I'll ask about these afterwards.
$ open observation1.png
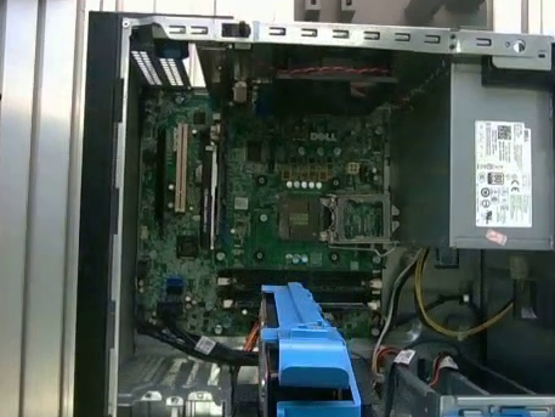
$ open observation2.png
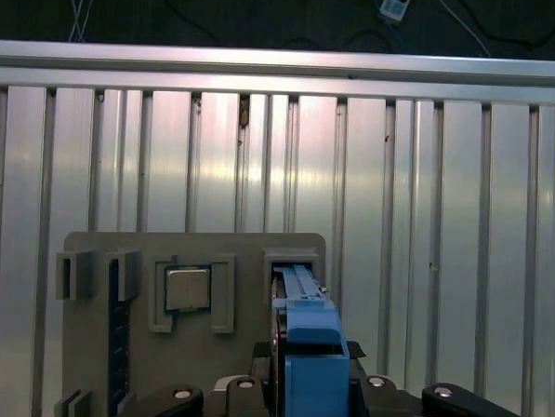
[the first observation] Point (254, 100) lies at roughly 47.7 cm from the camera.
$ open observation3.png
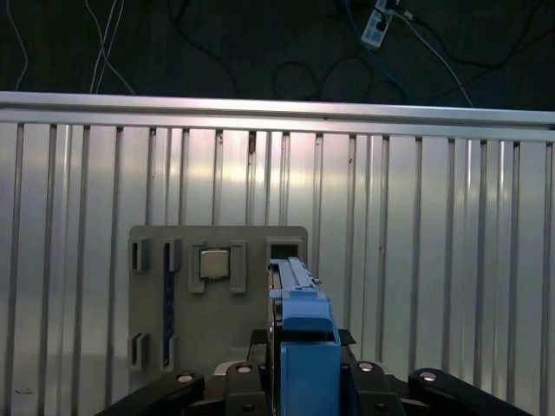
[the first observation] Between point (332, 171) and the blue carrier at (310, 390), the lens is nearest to the blue carrier at (310, 390).
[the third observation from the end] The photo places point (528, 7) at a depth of 53.6 cm.
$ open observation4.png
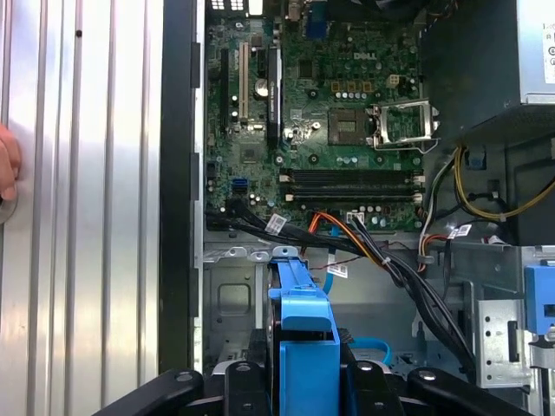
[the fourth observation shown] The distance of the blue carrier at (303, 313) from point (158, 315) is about 13.0 cm.
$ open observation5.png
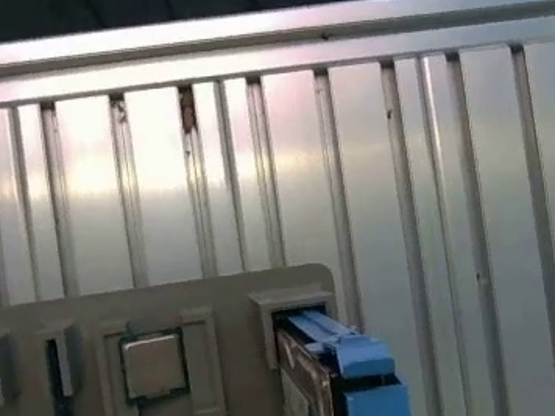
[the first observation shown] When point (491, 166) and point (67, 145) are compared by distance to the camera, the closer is point (491, 166).
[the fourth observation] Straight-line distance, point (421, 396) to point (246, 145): 31.4 cm.
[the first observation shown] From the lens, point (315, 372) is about 12.3 cm away.
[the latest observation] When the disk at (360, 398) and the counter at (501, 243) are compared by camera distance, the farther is the counter.
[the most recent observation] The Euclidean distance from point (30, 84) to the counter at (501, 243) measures 29.0 cm.
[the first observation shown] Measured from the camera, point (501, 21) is 53.2 cm away.
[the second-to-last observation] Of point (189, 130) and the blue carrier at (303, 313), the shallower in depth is the blue carrier at (303, 313).
